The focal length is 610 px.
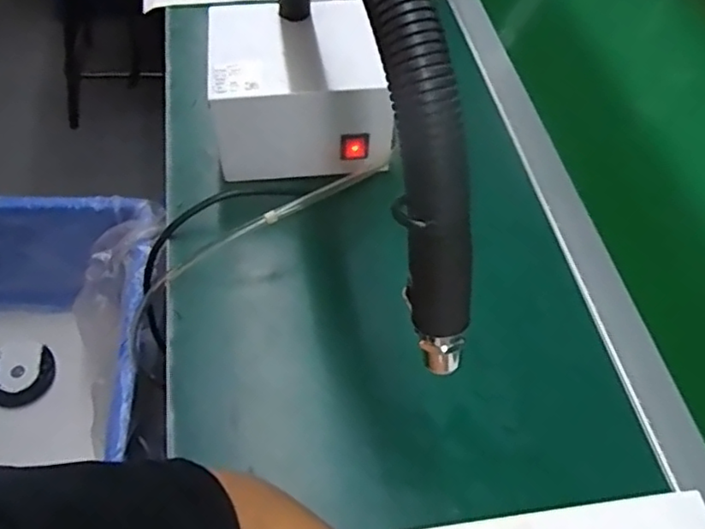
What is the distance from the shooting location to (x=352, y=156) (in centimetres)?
54.6

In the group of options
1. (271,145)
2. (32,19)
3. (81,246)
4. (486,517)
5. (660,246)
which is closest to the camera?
(486,517)

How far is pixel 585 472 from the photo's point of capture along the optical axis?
43.9cm

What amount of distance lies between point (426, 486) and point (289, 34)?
0.400 m

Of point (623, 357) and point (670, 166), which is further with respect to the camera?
point (670, 166)

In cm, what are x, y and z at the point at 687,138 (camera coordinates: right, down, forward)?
(52.2, -19.8, 96.9)

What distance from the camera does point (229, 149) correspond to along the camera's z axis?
0.533 meters

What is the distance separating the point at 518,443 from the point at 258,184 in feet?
1.028

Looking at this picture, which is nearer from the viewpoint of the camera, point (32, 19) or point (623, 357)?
point (623, 357)

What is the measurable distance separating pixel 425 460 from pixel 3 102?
1.864 metres

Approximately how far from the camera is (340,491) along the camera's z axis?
1.386ft

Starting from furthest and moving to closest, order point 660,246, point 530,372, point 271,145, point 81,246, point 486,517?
point 660,246 → point 81,246 → point 271,145 → point 530,372 → point 486,517

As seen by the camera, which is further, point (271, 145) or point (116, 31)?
point (116, 31)

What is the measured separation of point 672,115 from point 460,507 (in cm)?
82.9

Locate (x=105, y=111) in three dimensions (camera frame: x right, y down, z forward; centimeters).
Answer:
(-58.8, -36.4, 141.3)

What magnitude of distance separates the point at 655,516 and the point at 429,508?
152 millimetres

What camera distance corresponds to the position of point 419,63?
0.254 meters

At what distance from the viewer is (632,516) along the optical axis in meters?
0.420

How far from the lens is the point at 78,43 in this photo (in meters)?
1.473

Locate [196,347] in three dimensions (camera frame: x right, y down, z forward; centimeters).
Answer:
(-12.2, 6.5, 47.0)

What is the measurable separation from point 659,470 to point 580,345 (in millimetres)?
104

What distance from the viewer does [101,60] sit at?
59.74 inches

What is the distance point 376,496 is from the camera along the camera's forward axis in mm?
422
